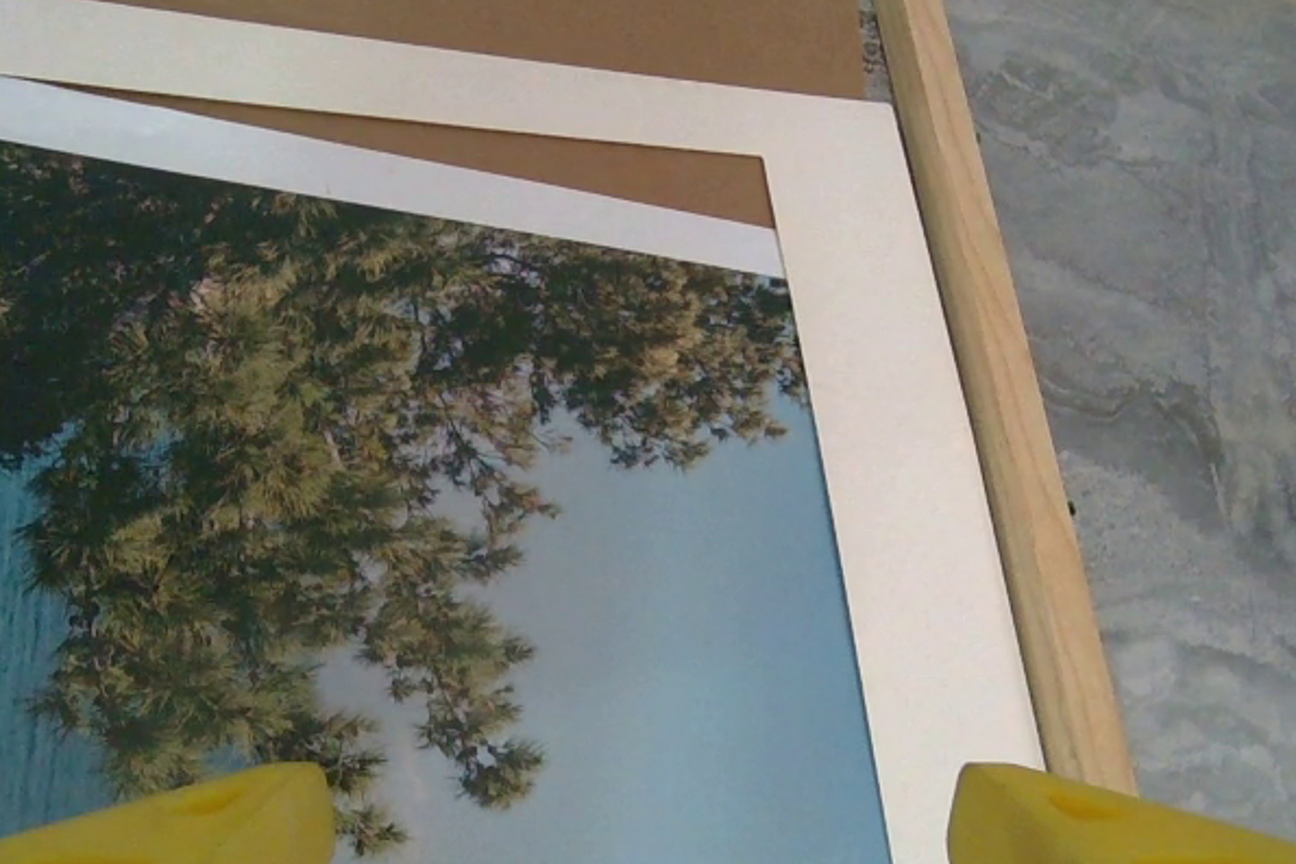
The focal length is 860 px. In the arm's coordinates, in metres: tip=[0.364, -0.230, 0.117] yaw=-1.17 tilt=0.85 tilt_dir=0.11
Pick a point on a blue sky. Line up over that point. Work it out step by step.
Blue sky: at (693, 860)
Where the gripper would land: (504, 810)
Offset right in the image ~ 0.042 m
Offset up in the image ~ -0.010 m
Image right, in the arm's axes = (cos(yaw), sin(yaw)) = (cos(-1.17), sin(-1.17)) = (0.390, -0.921)
Image up, in the arm's axes = (-sin(yaw), cos(yaw)) = (0.921, 0.390)
Move = offset right * image right + offset up * image up = 0.042 * (0.390, -0.921) + (-0.010) * (0.921, 0.390) = (0.007, -0.043) m
Goal = tip + move = (0.364, -0.230) + (0.007, -0.043) = (0.371, -0.273) m
Length of the move = sqrt(0.007**2 + (-0.043)**2) = 0.044 m
Lined up before the move (within 0.02 m)? 0.044 >= 0.02, so no
